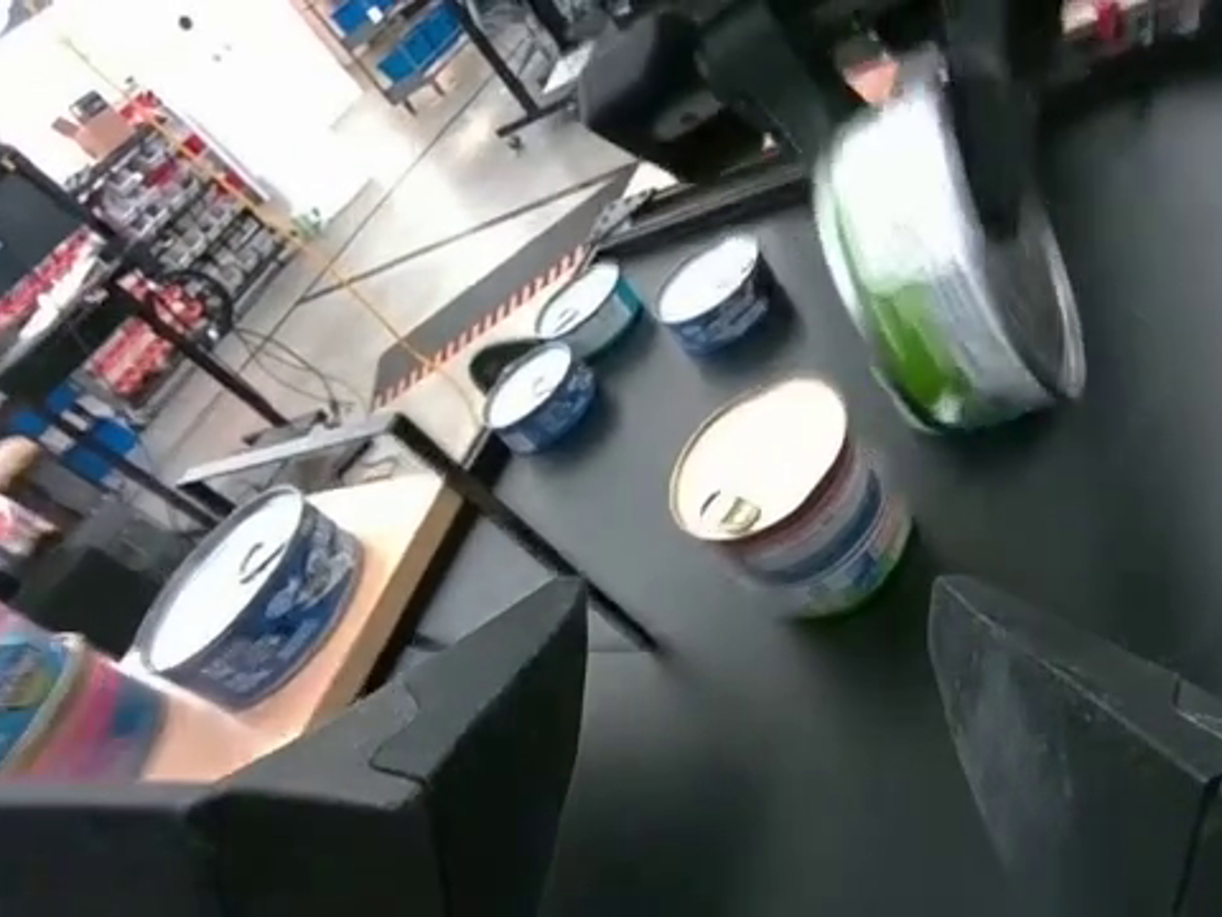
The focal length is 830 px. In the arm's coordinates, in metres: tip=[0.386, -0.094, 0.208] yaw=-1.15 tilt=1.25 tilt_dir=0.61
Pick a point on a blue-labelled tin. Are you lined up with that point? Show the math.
Blue-labelled tin: at (240, 620)
Spot straight below the gripper: below the image
Gap right in the image ≈ -0.220 m
Gap up in the image ≈ 0.114 m
Image right, in the arm's axes = (cos(yaw), sin(yaw)) = (cos(-1.15), sin(-1.15)) = (0.408, -0.913)
Image up, in the arm's axes = (-sin(yaw), cos(yaw)) = (0.913, 0.408)
Move = gap right · image right + gap up · image up = -0.220 · (0.408, -0.913) + 0.114 · (0.913, 0.408) = (0.014, 0.247) m
New position = tip + move = (0.386, -0.094) + (0.014, 0.247) = (0.400, 0.153) m
Length of the move = √(0.014² + 0.247²) = 0.247 m
Lined up (within 0.02 m)? 0.247 ≥ 0.02, so no
